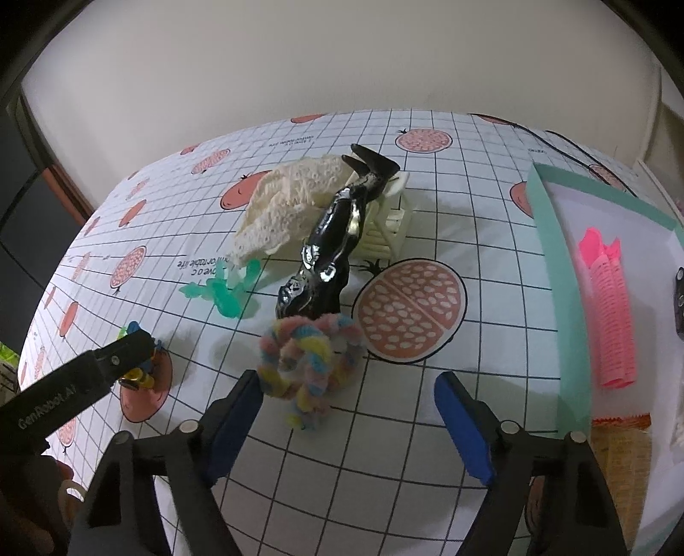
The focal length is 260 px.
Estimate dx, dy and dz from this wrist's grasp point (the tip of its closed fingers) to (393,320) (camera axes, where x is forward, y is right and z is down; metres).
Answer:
(0.017, 0.025, -0.026)

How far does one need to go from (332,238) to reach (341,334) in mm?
44

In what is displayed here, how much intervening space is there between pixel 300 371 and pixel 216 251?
155 millimetres

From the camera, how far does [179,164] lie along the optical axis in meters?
0.387

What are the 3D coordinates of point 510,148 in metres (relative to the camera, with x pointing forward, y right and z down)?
(0.224, 0.190, -0.178)

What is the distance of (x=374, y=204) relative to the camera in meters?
0.140

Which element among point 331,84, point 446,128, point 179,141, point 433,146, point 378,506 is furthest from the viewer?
point 179,141

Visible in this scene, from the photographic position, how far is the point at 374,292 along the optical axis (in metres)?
0.157

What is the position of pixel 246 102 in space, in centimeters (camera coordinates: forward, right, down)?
(37.3, -19.5, -38.4)

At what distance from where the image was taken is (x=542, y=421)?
0.098 meters

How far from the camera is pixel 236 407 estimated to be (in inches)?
3.12

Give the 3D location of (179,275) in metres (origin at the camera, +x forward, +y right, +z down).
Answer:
(0.204, -0.153, -0.024)

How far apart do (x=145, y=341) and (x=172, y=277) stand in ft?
0.322

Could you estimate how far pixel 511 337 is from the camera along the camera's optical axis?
4.96 inches

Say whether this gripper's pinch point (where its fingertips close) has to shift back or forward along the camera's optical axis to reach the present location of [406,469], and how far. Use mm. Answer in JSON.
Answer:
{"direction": "back", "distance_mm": 25}

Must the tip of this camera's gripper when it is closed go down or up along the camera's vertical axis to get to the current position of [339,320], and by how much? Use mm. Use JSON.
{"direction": "up", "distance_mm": 28}

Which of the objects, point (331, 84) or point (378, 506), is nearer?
point (378, 506)

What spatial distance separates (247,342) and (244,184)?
0.201 meters

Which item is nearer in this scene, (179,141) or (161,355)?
(161,355)

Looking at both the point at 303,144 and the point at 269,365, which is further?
the point at 303,144

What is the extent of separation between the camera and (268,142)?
0.323 meters

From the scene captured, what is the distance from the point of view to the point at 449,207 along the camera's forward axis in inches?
7.30

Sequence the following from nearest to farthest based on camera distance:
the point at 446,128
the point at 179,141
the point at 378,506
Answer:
the point at 378,506 < the point at 446,128 < the point at 179,141

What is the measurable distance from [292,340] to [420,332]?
2.81 inches

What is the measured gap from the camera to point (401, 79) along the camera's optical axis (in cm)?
30.8

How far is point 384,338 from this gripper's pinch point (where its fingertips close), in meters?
0.028

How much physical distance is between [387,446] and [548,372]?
97mm
